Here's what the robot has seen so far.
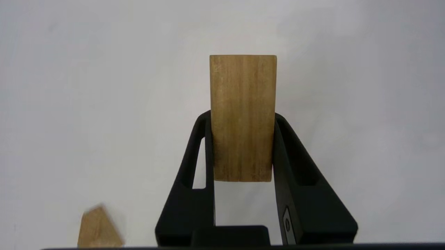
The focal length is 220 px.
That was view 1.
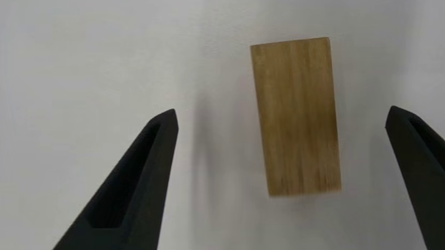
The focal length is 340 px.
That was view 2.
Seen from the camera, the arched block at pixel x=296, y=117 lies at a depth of 12.0 cm.
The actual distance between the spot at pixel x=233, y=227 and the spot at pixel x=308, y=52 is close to 9.5 cm.
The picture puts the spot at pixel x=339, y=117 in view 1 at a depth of 19.2 cm.
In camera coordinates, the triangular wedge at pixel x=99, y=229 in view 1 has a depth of 21.3 cm.
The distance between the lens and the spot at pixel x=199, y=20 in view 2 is 15.1 cm.
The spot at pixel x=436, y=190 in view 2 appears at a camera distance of 8.5 cm.
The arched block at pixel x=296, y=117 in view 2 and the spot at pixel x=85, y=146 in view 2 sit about 10.4 cm from each other.
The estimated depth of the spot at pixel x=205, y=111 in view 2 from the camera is 15.8 cm.
